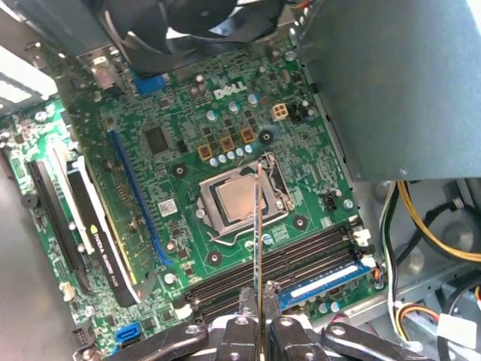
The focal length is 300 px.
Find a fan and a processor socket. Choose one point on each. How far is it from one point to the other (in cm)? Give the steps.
Fan: pixel (161, 35), depth ≈ 16.2 cm
Processor socket: pixel (226, 198), depth ≈ 23.5 cm
Offset in the image plane ≈ 9.8 cm
Depth offset = 23.5 − 16.2 = 7.3 cm
Total distance = √(offset in the image plane² + depth offset²) = √(9.8² + 7.3²) = 12.2 cm
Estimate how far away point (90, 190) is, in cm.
16.5
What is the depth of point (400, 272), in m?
0.26
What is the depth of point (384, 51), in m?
0.16
